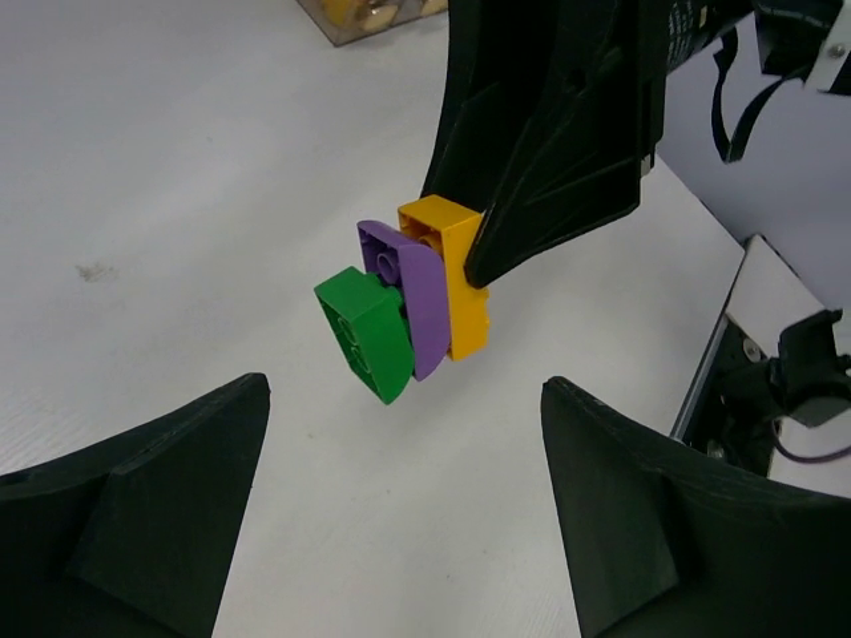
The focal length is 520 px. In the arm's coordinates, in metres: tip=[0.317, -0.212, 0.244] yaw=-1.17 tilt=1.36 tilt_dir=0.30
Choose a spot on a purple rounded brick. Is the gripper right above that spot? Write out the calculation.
Purple rounded brick: pixel (406, 265)
Going straight down, the gripper lands at: (258, 491)
Error right in the image ≈ 0.006 m
Error up in the image ≈ 0.051 m
Image right, in the arm's axes = (cos(yaw), sin(yaw)) = (cos(-1.17), sin(-1.17)) = (0.390, -0.921)
Image up, in the arm's axes = (-sin(yaw), cos(yaw)) = (0.921, 0.390)
Move = error right · image right + error up · image up = 0.006 · (0.390, -0.921) + 0.051 · (0.921, 0.390) = (0.049, 0.014) m
New position = tip + move = (0.317, -0.212) + (0.049, 0.014) = (0.366, -0.198) m
Length of the move = √(0.049² + 0.014²) = 0.051 m
Lined up (within 0.02 m)? 0.051 ≥ 0.02, so no
